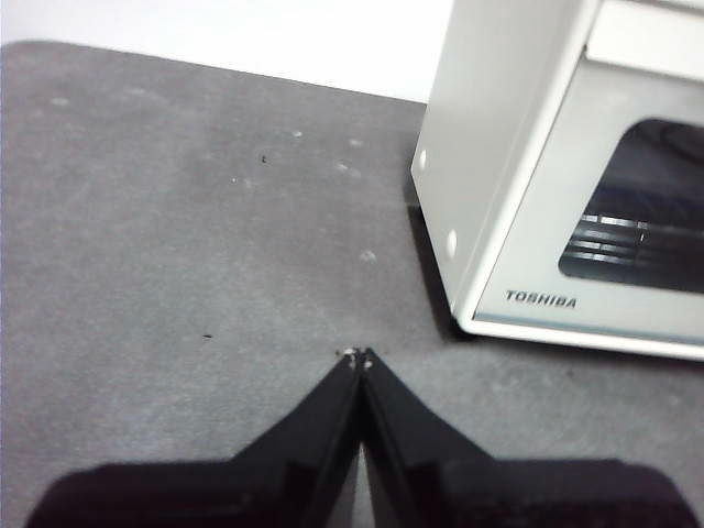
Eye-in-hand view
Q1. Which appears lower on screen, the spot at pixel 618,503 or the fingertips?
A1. the spot at pixel 618,503

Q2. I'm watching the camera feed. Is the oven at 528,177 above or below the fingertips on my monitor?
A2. above

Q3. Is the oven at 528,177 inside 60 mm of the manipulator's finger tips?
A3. no

